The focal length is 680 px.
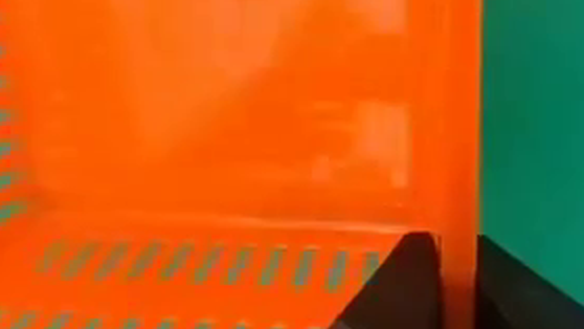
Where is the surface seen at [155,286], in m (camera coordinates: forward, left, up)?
(0.166, 0.031, -0.028)

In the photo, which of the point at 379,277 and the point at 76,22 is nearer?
the point at 379,277

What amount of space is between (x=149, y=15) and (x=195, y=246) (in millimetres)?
59

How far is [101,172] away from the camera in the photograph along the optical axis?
187 millimetres

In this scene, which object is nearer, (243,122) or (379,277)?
(379,277)

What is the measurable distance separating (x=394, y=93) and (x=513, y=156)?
3.3 cm

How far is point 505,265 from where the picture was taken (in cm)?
8.6

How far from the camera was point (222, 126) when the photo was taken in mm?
179

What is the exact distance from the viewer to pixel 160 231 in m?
0.185

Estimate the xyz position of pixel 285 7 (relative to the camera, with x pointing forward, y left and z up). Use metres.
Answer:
(0.167, 0.001, 0.039)

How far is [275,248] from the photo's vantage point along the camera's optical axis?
0.176 meters

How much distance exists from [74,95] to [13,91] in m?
0.015

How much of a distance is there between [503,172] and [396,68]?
0.037m

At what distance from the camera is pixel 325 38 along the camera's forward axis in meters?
0.168

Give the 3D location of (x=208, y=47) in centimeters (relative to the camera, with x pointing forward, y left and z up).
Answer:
(17.4, 2.0, 2.9)

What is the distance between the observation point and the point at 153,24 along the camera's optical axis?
6.85 inches

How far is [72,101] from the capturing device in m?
0.183

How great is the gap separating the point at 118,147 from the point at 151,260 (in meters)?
0.032

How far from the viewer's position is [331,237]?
0.177 m

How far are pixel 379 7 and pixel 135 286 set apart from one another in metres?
0.088
